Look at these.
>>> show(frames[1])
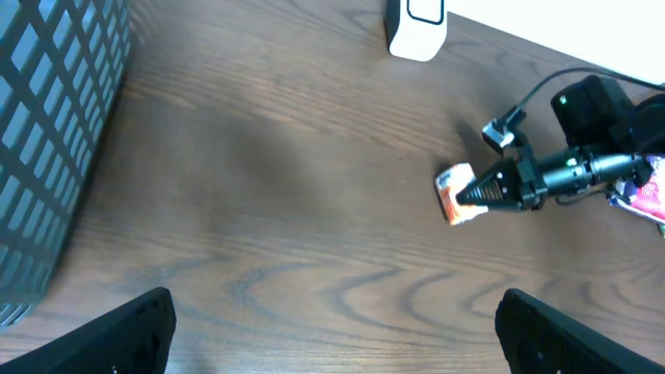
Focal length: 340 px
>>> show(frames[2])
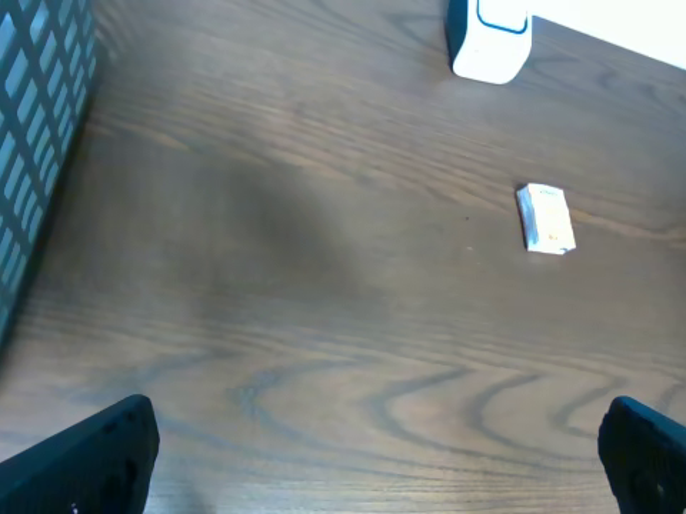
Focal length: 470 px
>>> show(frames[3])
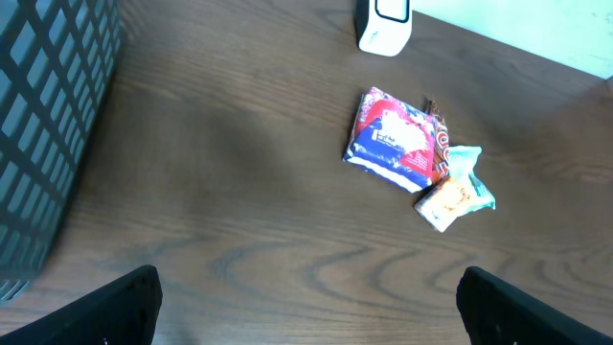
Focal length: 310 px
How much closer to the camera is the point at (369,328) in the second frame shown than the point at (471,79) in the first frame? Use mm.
208 millimeters.
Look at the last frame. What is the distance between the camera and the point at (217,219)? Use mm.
391 millimeters.
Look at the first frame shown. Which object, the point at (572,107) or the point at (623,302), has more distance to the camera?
The point at (623,302).
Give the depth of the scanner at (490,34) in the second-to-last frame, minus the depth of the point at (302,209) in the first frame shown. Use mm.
91 millimeters.
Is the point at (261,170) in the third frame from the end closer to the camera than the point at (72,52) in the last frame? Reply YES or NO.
NO.
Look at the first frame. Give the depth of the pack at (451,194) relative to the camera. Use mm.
476 millimeters.
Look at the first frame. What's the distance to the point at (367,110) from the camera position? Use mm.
517 millimeters.
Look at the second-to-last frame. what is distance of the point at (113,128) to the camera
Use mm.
421 millimeters.
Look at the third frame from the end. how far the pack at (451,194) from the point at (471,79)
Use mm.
280 millimeters.
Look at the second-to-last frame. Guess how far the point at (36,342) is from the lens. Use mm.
349 millimeters.
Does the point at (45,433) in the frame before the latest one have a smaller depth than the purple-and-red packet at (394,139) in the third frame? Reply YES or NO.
YES.
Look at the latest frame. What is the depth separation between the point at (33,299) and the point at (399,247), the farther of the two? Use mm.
159 millimeters.
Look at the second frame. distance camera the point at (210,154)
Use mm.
438 millimeters.
